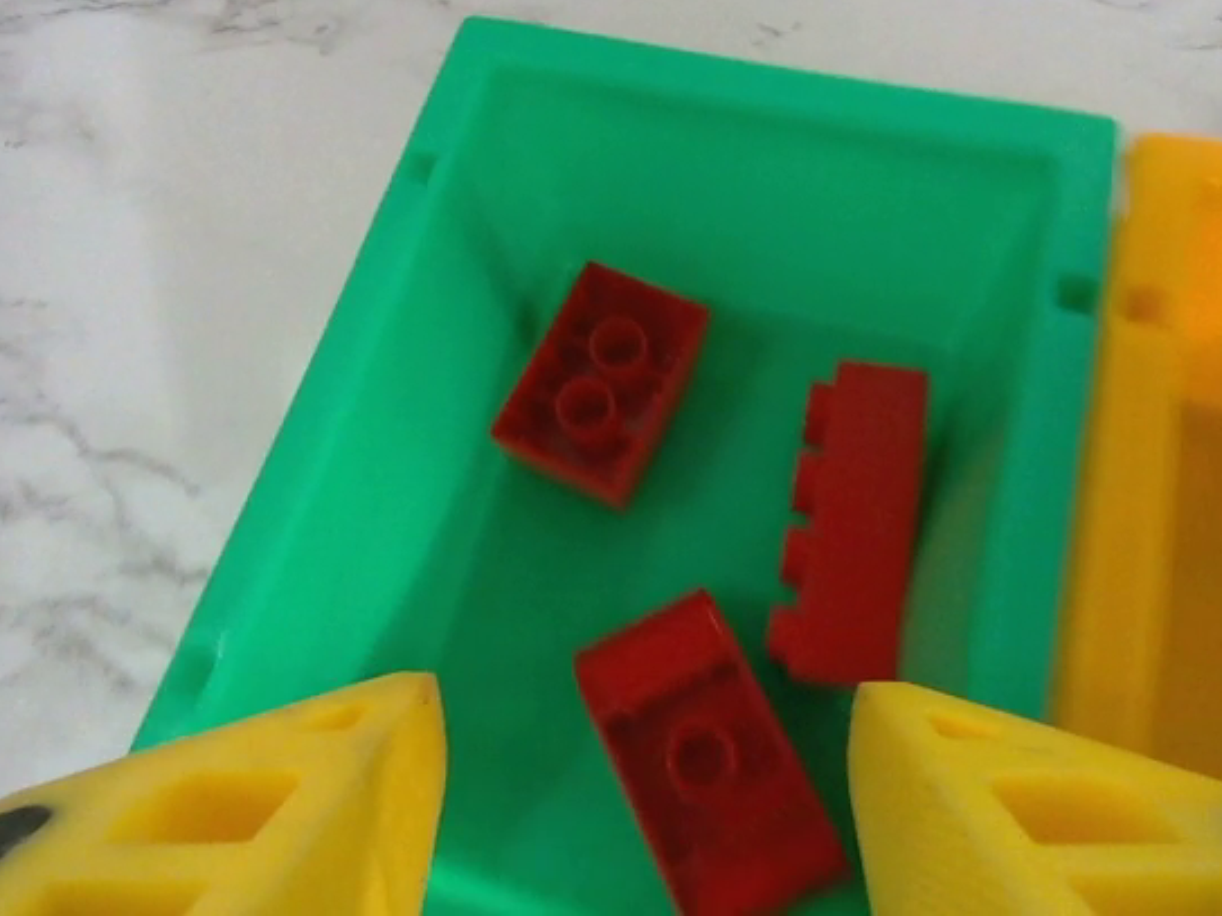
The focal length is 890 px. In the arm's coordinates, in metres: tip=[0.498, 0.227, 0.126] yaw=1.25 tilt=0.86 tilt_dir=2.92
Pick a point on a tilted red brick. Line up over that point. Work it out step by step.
Tilted red brick: at (705, 755)
Going straight down, the gripper lands at: (695, 752)
Gap right in the image ≈ 0.001 m
Gap up in the image ≈ -0.001 m
Image right, in the arm's axes = (cos(yaw), sin(yaw)) = (cos(1.25), sin(1.25)) = (0.315, 0.949)
Image up, in the arm's axes = (-sin(yaw), cos(yaw)) = (-0.949, 0.315)
Move = gap right × image right + gap up × image up = 0.001 × (0.315, 0.949) + (-0.001) × (-0.949, 0.315) = (0.001, 0.001) m
Goal = tip + move = (0.498, 0.227) + (0.001, 0.001) = (0.499, 0.228) m
Distance to move = √(0.001² + 0.001²) = 0.001 m
Lined up before the move (within 0.02 m)? 0.001 < 0.02, so yes
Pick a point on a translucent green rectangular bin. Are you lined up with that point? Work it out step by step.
Translucent green rectangular bin: at (352, 512)
Going straight down, the gripper lands at: (695, 752)
Gap right in the image ≈ -0.056 m
Gap up in the image ≈ 0.036 m
Image right, in the arm's axes = (cos(yaw), sin(yaw)) = (cos(1.25), sin(1.25)) = (0.315, 0.949)
Image up, in the arm's axes = (-sin(yaw), cos(yaw)) = (-0.949, 0.315)
Move = gap right × image right + gap up × image up = -0.056 × (0.315, 0.949) + 0.036 × (-0.949, 0.315) = (-0.052, -0.042) m
Goal = tip + move = (0.498, 0.227) + (-0.052, -0.042) = (0.446, 0.185) m
Distance to move = √((-0.052)² + (-0.042)²) = 0.067 m
Lined up (within 0.02 m)? 0.067 ≥ 0.02, so no
